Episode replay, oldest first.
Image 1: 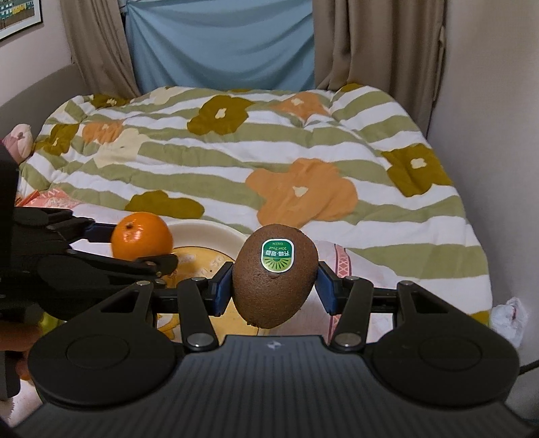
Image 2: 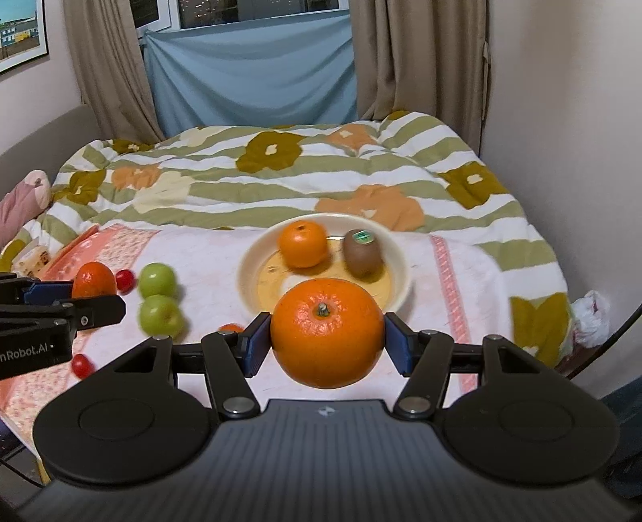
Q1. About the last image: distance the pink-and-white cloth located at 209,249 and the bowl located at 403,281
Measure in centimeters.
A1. 27.8 cm

